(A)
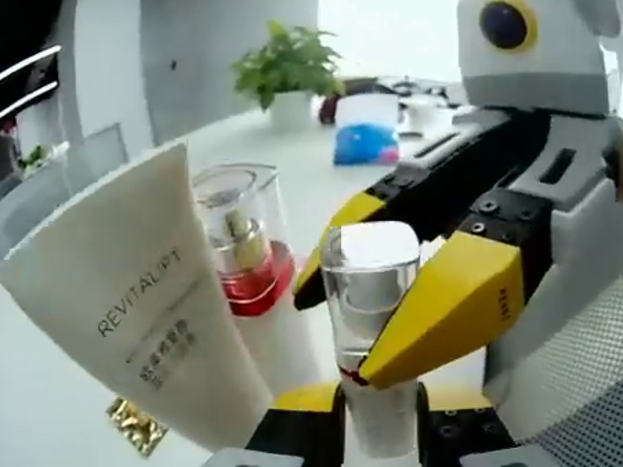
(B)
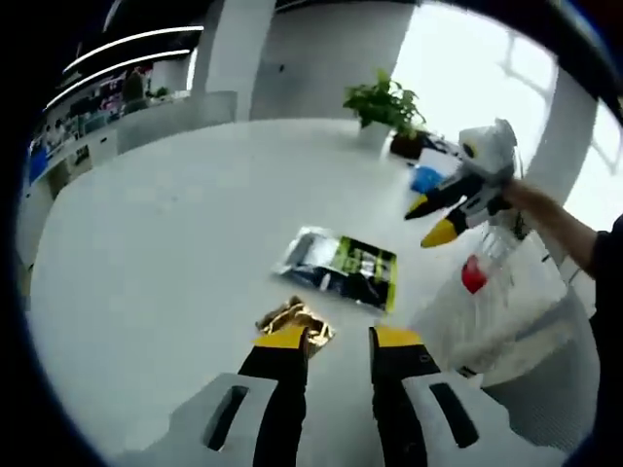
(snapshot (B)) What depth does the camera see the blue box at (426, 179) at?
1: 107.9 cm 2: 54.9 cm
2

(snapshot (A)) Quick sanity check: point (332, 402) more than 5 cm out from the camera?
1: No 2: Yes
2

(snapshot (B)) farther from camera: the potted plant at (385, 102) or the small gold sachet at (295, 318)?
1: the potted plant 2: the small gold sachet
1

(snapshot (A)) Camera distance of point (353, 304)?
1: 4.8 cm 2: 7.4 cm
2

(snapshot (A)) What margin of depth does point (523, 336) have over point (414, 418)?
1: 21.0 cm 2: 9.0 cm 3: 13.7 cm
2

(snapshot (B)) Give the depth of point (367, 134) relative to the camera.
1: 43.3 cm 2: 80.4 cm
2

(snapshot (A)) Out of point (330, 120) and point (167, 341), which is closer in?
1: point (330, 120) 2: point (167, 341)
2

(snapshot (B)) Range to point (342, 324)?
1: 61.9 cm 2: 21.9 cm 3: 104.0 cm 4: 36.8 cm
2

